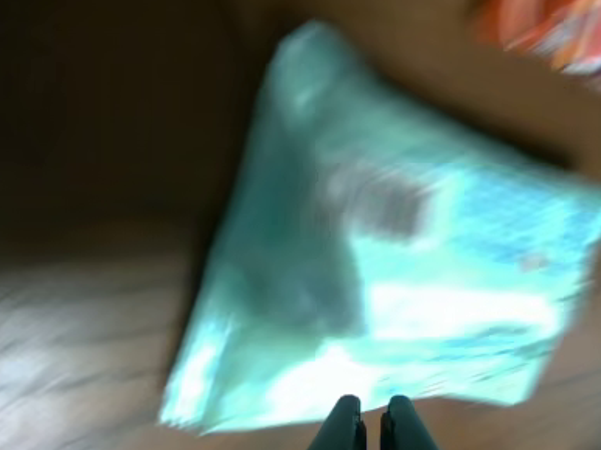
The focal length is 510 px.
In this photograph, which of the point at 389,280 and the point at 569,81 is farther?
the point at 569,81

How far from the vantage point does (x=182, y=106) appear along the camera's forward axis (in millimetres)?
101

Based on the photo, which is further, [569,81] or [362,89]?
[569,81]

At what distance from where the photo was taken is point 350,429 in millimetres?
78

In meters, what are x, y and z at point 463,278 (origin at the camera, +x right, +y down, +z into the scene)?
(0.043, 0.014, 0.127)

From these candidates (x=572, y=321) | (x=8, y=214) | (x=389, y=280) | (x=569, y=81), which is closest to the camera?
(x=8, y=214)

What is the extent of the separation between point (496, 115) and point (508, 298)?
0.06 meters

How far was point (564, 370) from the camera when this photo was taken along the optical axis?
0.24m

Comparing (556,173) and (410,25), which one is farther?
(556,173)

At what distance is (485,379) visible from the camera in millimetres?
157

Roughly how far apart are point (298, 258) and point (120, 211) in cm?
3.7

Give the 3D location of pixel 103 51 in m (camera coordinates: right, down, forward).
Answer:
(-0.033, -0.029, 0.092)

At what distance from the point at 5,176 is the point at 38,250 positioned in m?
0.01

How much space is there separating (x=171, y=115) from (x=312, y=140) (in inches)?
1.07

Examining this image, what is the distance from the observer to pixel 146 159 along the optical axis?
102 millimetres

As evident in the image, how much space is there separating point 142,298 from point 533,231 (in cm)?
10.4

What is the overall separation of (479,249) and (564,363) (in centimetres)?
15.6

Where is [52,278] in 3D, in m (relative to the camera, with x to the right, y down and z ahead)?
(-0.046, 0.010, 0.101)

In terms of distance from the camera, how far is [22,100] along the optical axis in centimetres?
8.9

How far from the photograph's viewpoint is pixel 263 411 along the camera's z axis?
0.12 meters

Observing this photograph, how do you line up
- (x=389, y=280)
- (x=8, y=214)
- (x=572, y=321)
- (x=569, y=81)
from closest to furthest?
(x=8, y=214), (x=389, y=280), (x=569, y=81), (x=572, y=321)

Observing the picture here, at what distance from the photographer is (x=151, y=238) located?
108 mm

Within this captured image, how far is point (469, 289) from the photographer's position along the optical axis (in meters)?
0.13
